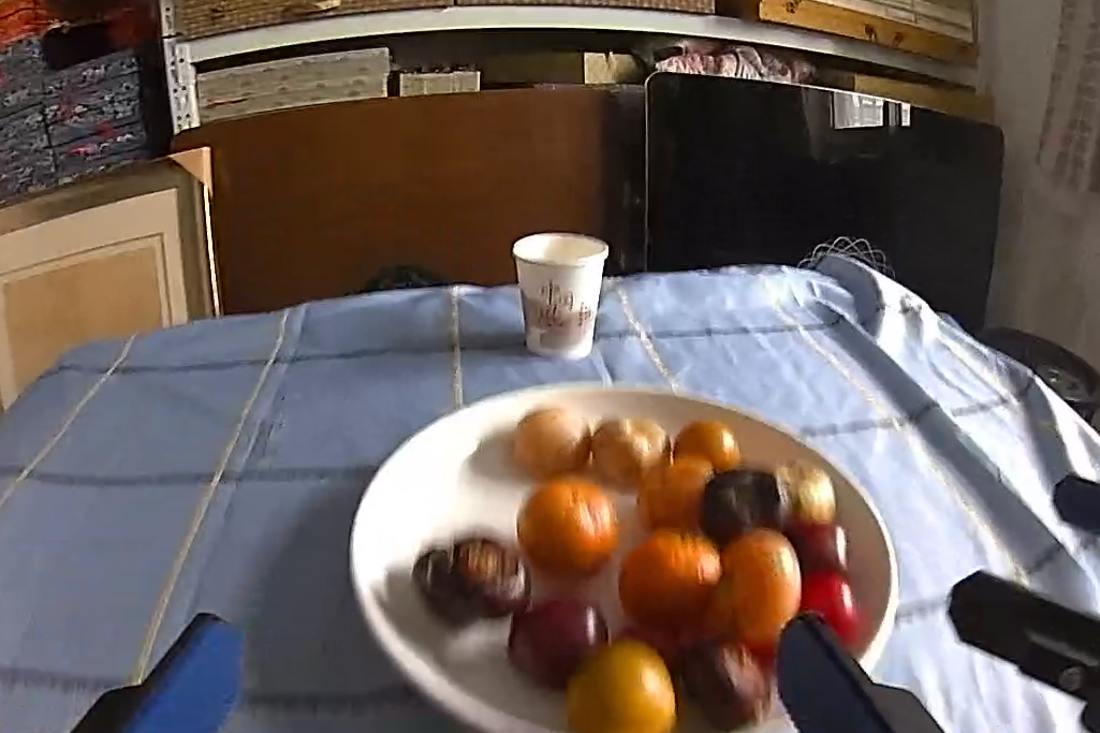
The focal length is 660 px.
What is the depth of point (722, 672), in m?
0.219
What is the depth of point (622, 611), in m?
0.279
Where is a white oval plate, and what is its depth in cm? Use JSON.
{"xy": [453, 479], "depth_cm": 36.2}
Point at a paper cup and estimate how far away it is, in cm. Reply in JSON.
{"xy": [560, 270], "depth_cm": 47.3}
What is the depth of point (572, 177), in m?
1.245
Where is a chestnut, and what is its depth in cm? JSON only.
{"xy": [471, 581], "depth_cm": 25.4}
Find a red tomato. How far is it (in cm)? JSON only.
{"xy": [829, 595], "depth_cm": 24.6}
